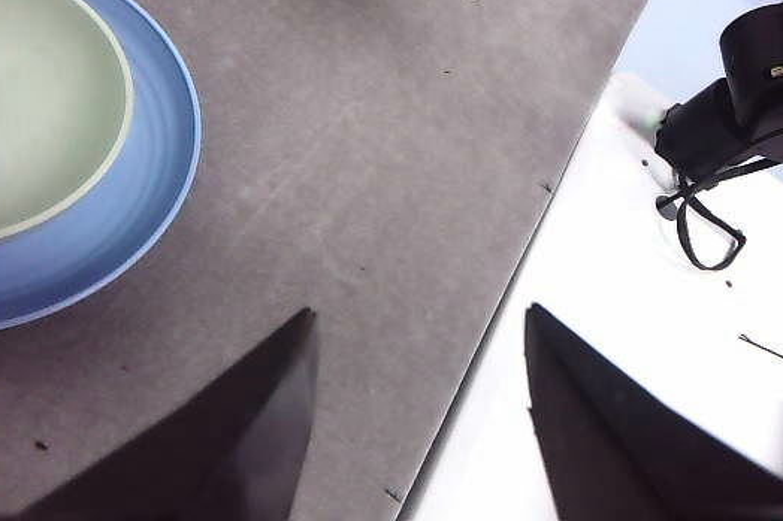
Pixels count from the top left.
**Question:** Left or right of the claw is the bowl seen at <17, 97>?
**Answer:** left

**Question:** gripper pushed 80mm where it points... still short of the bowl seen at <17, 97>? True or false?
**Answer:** true

